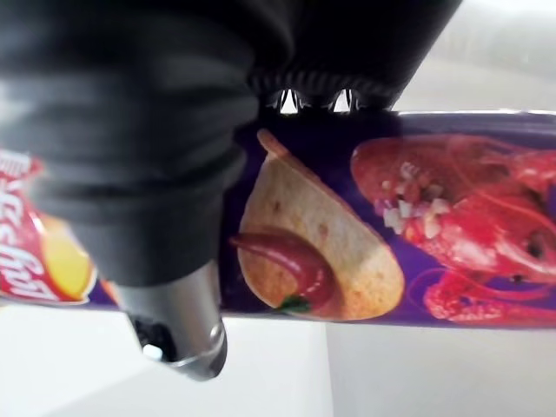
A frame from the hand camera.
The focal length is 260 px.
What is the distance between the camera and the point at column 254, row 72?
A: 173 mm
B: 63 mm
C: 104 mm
B
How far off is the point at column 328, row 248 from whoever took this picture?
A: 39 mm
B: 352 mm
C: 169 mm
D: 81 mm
D
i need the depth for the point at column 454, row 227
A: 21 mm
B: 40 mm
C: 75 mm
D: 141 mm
C
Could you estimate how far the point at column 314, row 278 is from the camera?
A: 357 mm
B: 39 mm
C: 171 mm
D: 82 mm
D
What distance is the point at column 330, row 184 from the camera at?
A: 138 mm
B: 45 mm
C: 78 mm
C
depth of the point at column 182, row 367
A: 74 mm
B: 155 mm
A
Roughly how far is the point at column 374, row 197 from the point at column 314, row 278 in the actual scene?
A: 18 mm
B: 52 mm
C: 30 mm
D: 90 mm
C
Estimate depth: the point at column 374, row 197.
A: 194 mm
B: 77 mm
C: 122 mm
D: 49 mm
B
